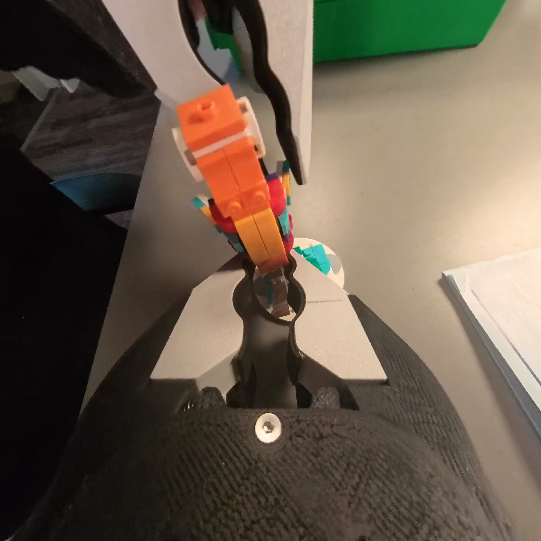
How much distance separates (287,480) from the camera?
4.3 centimetres

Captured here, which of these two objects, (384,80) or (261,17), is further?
(384,80)

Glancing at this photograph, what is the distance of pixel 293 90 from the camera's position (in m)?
0.092

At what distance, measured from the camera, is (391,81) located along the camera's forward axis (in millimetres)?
232

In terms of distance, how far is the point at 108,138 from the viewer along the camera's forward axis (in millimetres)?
1689

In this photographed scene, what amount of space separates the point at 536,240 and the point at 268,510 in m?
0.208

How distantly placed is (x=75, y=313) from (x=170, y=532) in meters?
0.252

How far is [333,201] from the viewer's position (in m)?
0.186

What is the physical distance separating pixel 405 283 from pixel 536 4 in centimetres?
35.5

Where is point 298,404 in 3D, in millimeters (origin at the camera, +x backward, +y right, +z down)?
(-132, 16, 78)

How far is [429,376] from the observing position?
2.53 inches

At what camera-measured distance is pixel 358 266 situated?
16.0 centimetres

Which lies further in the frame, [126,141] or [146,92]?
[146,92]

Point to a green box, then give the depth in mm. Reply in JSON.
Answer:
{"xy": [395, 29], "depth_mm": 226}

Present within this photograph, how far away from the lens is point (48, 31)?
0.159m

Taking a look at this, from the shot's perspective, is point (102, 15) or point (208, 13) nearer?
point (102, 15)

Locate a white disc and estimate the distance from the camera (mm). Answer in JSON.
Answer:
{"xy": [336, 272], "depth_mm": 155}

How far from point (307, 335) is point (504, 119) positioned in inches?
10.09

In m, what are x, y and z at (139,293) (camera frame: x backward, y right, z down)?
(-0.185, -0.107, 0.019)
